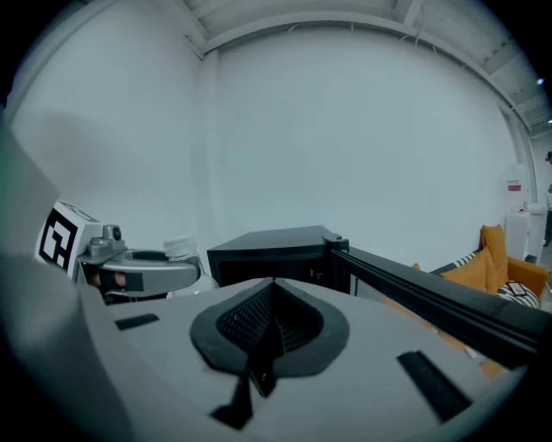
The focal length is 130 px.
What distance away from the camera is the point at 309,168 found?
60.9 centimetres

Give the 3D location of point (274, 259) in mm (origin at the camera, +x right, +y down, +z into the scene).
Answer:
(-2, 104, 315)

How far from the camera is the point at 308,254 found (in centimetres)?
29.9

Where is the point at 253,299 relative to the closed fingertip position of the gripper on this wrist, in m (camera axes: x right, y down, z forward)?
(-0.007, 0.000, -0.030)

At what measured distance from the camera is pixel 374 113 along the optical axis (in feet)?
1.640

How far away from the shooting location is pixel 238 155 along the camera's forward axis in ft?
2.211

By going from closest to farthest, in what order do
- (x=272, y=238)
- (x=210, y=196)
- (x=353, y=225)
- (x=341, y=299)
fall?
(x=341, y=299)
(x=272, y=238)
(x=353, y=225)
(x=210, y=196)

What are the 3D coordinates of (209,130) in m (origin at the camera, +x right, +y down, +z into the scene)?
(-0.427, -0.560, 0.696)

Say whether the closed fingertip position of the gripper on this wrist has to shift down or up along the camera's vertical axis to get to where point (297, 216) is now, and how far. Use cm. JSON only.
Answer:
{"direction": "up", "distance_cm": 5.9}

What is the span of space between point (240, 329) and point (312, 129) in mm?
770

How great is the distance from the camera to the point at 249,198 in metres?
0.680

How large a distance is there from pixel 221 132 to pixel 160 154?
1.219 feet

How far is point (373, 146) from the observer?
528 millimetres

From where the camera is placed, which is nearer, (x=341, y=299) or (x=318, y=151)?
(x=341, y=299)

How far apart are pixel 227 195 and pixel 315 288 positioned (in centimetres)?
70.6

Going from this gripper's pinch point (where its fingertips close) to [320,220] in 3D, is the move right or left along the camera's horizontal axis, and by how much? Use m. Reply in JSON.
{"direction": "right", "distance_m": 0.228}

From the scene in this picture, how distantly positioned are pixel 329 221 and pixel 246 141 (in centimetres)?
61.9

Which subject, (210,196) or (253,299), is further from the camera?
(210,196)

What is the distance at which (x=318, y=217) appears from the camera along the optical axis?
2.029 ft

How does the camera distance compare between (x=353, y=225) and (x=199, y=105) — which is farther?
(x=199, y=105)

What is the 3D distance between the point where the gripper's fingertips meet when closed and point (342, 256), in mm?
177

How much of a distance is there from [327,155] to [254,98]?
0.577 metres

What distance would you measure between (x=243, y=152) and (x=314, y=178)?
16.05 inches

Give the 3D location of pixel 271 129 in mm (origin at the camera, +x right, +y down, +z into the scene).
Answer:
(-22, -475, 629)

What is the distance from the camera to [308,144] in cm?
59.9

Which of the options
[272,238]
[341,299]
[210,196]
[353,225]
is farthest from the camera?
[210,196]

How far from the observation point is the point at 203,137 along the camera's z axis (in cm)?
70.2
